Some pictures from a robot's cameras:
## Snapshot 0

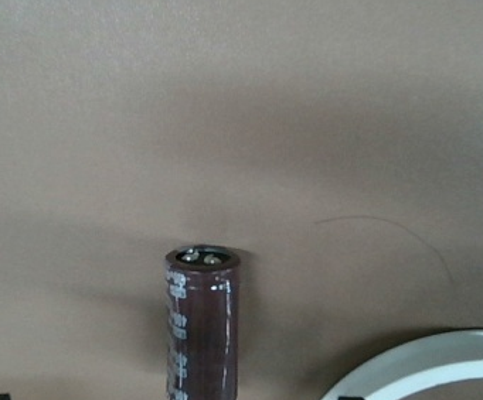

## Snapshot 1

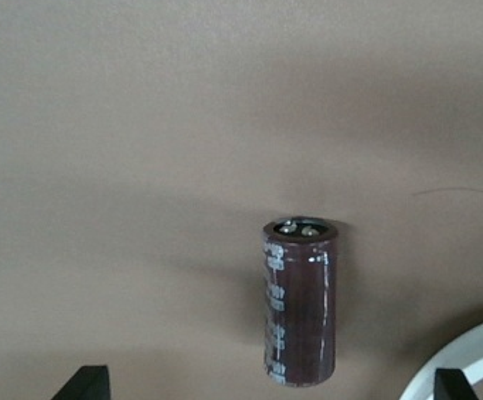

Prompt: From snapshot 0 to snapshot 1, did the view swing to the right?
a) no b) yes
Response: a

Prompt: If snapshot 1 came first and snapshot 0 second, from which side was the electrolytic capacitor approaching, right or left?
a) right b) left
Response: a

